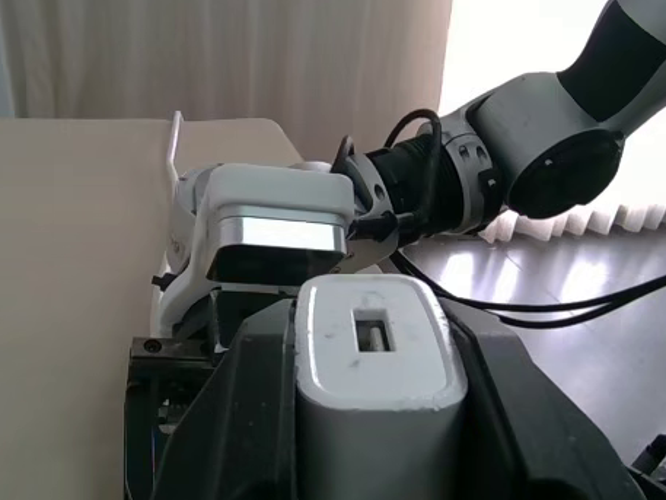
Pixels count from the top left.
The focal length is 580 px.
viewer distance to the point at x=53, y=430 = 24.2 centimetres
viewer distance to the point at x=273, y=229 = 17.7 centimetres
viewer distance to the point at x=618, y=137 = 30.9 centimetres
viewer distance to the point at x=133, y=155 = 54.7 centimetres
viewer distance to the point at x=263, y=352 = 7.7 centimetres
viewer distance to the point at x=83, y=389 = 26.6 centimetres
